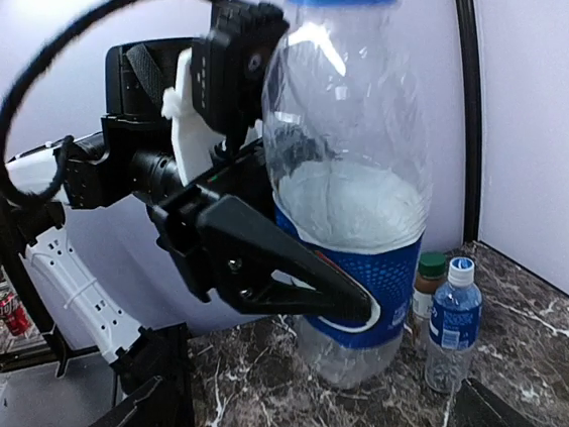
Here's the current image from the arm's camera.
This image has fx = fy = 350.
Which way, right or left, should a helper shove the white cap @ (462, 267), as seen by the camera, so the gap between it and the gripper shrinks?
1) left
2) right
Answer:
1)
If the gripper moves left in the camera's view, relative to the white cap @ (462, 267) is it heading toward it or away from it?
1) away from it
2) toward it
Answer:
1)
